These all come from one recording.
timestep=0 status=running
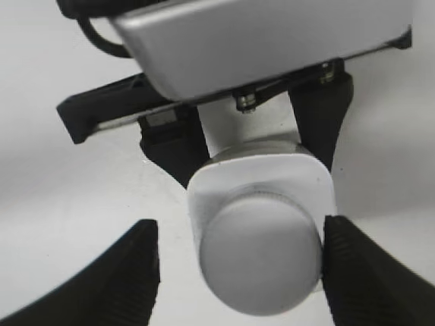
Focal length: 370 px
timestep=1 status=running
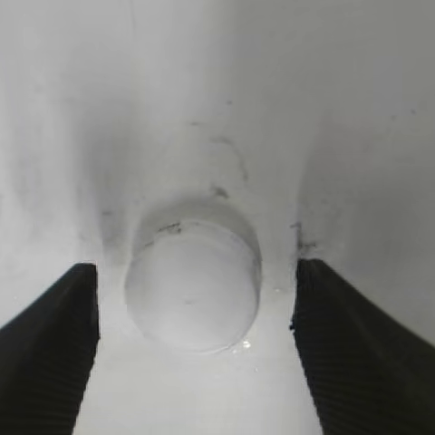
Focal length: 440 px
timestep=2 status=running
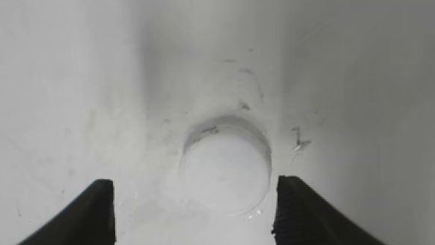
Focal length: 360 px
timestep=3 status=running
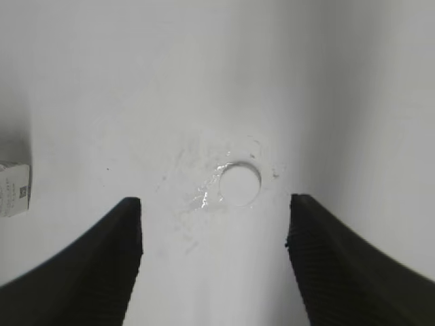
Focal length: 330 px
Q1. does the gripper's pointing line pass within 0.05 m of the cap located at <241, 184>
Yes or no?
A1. No.

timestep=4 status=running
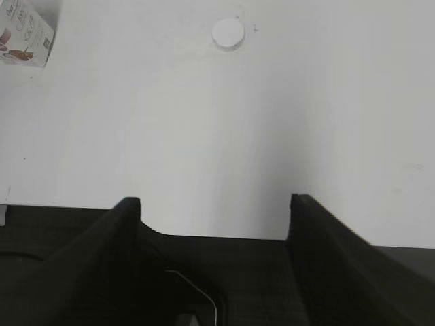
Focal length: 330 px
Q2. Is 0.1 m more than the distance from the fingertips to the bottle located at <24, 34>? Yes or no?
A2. No.

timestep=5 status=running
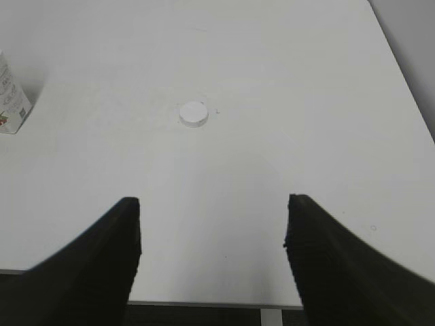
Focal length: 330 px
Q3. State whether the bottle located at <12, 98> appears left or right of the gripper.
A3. Left.

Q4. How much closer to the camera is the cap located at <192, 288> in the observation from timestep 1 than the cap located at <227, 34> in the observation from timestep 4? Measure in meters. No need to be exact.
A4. 0.29 m.

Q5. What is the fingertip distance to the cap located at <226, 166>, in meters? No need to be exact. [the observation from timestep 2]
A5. 0.03 m.

